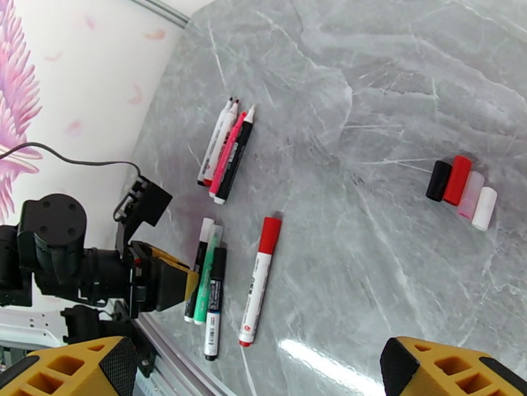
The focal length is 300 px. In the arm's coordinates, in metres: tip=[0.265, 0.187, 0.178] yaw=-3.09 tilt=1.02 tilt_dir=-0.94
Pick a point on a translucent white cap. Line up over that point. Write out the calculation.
Translucent white cap: pixel (487, 199)
Spot straight below the gripper: (396, 319)
Offset right in the picture ≈ 0.092 m
Offset up in the picture ≈ 0.079 m
Picture right, in the arm's axes = (cos(yaw), sin(yaw)) = (cos(-3.09), sin(-3.09)) = (-0.999, -0.052)
Picture up, in the arm's axes = (-sin(yaw), cos(yaw)) = (0.052, -0.999)
Move = offset right × picture right + offset up × picture up = 0.092 × (-0.999, -0.052) + 0.079 × (0.052, -0.999) = (-0.088, -0.084) m
Goal = tip + move = (0.265, 0.187) + (-0.088, -0.084) = (0.177, 0.103) m
Distance to move = √((-0.088)² + (-0.084)²) = 0.122 m
Lined up already (within 0.02 m)? 0.122 ≥ 0.02, so no
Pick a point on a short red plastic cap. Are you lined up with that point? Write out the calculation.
Short red plastic cap: pixel (271, 225)
Spot straight below the gripper: (396, 319)
Offset right in the picture ≈ -0.121 m
Offset up in the picture ≈ 0.102 m
Picture right, in the arm's axes = (cos(yaw), sin(yaw)) = (cos(-3.09), sin(-3.09)) = (-0.999, -0.052)
Picture up, in the arm's axes = (-sin(yaw), cos(yaw)) = (0.052, -0.999)
Move = offset right × picture right + offset up × picture up = -0.121 × (-0.999, -0.052) + 0.102 × (0.052, -0.999) = (0.126, -0.096) m
Goal = tip + move = (0.265, 0.187) + (0.126, -0.096) = (0.391, 0.091) m
Distance to move = √(0.126² + (-0.096)²) = 0.158 m
Lined up (within 0.02 m)? 0.158 ≥ 0.02, so no
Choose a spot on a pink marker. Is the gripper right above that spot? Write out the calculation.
Pink marker: pixel (219, 172)
Spot straight below the gripper: (396, 319)
Offset right in the picture ≈ -0.203 m
Offset up in the picture ≈ 0.190 m
Picture right, in the arm's axes = (cos(yaw), sin(yaw)) = (cos(-3.09), sin(-3.09)) = (-0.999, -0.052)
Picture up, in the arm's axes = (-sin(yaw), cos(yaw)) = (0.052, -0.999)
Move = offset right × picture right + offset up × picture up = -0.203 × (-0.999, -0.052) + 0.190 × (0.052, -0.999) = (0.213, -0.179) m
Goal = tip + move = (0.265, 0.187) + (0.213, -0.179) = (0.478, 0.008) m
Distance to move = √(0.213² + (-0.179)²) = 0.278 m
Lined up (within 0.02 m)? 0.278 ≥ 0.02, so no
